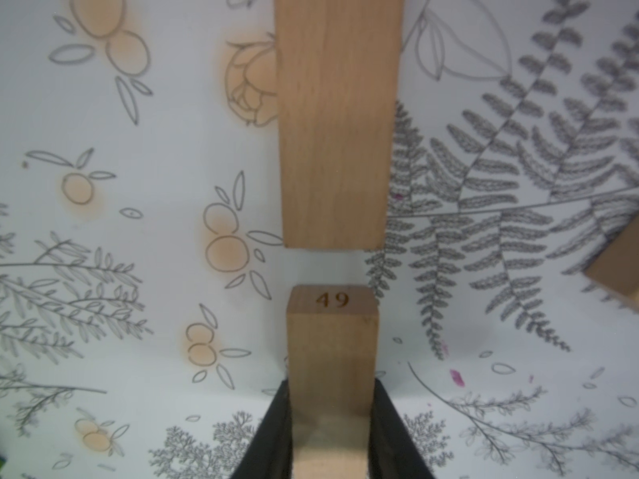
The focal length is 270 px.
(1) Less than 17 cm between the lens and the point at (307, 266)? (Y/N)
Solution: Y
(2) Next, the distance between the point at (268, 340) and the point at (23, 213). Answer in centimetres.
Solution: about 8.0 cm
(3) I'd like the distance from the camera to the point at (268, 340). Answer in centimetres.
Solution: about 9.2 cm
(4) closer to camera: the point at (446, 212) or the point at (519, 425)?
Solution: the point at (446, 212)
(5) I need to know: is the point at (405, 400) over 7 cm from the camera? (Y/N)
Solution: Y
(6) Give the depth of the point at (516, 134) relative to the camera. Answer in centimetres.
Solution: about 7.0 cm
